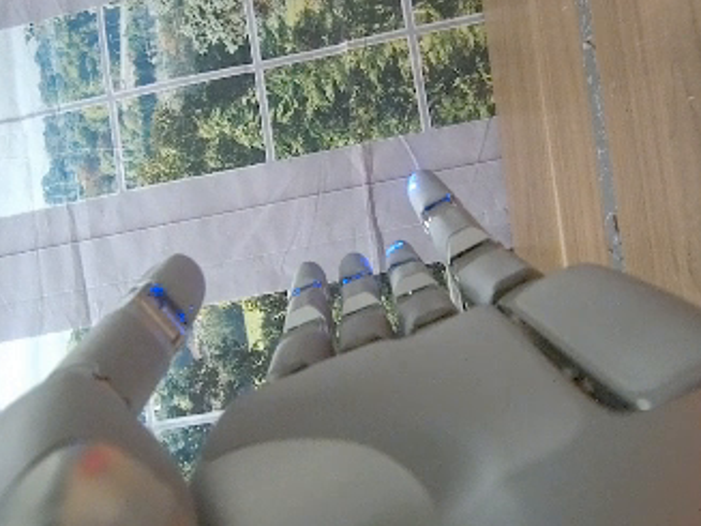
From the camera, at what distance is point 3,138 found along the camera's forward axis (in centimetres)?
61.5

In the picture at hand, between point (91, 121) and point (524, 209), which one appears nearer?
point (524, 209)

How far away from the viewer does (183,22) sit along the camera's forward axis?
598 millimetres

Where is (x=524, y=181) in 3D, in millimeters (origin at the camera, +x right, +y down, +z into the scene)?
(179, -79, 495)

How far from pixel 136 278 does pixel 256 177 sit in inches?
7.52

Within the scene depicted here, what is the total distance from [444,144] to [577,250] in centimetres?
23.9

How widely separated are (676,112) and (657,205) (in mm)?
50

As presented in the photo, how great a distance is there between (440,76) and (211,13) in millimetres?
302

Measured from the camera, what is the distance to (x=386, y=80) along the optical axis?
58.1 centimetres

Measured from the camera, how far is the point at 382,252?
1.923 ft

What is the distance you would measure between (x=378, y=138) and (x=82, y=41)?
0.406 m

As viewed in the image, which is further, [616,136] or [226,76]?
[226,76]

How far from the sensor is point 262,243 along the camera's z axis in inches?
23.40

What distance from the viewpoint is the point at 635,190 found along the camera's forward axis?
28.3 cm

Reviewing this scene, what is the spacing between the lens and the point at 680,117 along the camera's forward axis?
23.1 cm

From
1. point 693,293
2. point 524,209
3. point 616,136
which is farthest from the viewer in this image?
point 524,209

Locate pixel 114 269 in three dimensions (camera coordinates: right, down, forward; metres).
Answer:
(-0.299, 0.006, 0.606)

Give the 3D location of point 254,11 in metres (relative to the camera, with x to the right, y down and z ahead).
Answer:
(-0.123, -0.295, 0.591)

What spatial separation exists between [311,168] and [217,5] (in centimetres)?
23.1

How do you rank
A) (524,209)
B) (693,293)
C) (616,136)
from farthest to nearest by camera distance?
(524,209)
(616,136)
(693,293)

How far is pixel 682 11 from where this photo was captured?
0.217m

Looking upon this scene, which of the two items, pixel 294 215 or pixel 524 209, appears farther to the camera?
pixel 294 215

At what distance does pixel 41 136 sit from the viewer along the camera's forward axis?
61.2 cm
